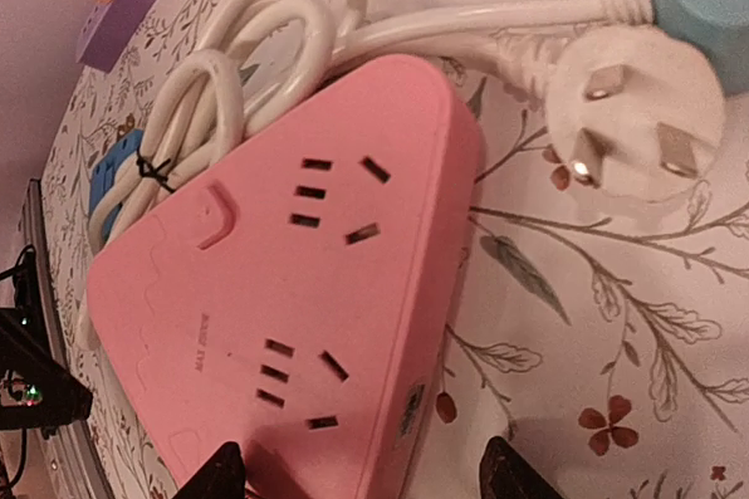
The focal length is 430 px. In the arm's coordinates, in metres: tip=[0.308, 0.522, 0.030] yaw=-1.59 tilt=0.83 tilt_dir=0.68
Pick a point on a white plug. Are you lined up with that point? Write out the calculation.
White plug: pixel (634, 98)
Spot straight below the gripper: (362, 462)
Error right in the image: about 0.065 m
Error up in the image: about 0.070 m
Image right, in the arm's axes = (cos(yaw), sin(yaw)) = (cos(-1.59), sin(-1.59)) = (-0.019, -1.000)
Image up, in the arm's axes = (-sin(yaw), cos(yaw)) = (1.000, -0.019)
Move = error right * image right + error up * image up = 0.065 * (-0.019, -1.000) + 0.070 * (1.000, -0.019) = (0.069, -0.066) m
Goal = tip + move = (0.308, 0.522) + (0.069, -0.066) = (0.377, 0.456) m
Distance to move = sqrt(0.069^2 + (-0.066)^2) = 0.095 m
Lined up (within 0.02 m)? 0.095 >= 0.02, so no
